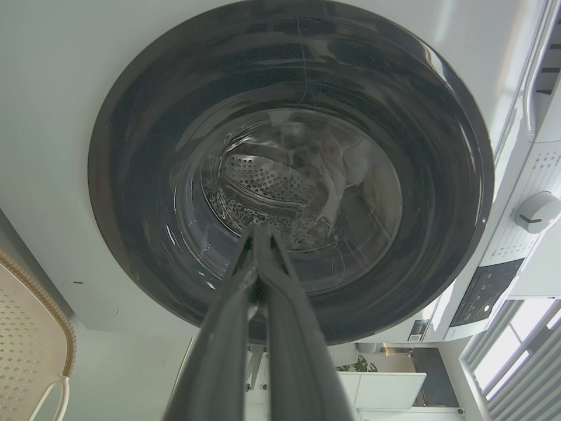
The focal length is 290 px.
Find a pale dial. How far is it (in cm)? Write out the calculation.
Position in the image: (538, 211)
Edge pixels: (522, 227), (554, 196)
Size in pixels = √((554 − 522)² + (227 − 196)²) = 45 px
Physical size ≈ 5.8 cm
Distance from the camera = focal length × physical size ÷ size in pixels = 290 × 5.8 ÷ 45 = 37.4 cm
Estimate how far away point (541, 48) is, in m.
0.279
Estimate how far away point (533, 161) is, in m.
0.355
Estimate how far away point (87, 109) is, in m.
0.337
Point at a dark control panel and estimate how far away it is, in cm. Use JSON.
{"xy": [487, 290], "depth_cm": 48.6}
